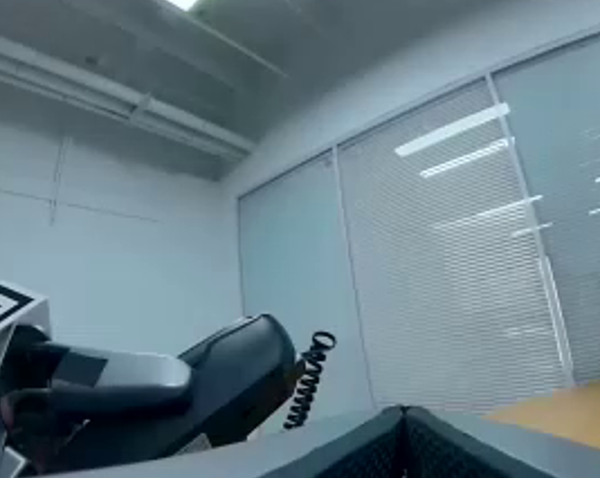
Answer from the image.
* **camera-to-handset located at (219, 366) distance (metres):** 0.2
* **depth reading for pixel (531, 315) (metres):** 1.2
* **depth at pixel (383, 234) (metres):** 1.8
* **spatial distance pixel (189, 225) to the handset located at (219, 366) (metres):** 2.6
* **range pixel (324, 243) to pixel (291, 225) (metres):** 0.3
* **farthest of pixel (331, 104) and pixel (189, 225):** pixel (189, 225)
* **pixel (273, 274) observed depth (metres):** 2.4
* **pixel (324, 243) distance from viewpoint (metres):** 2.1
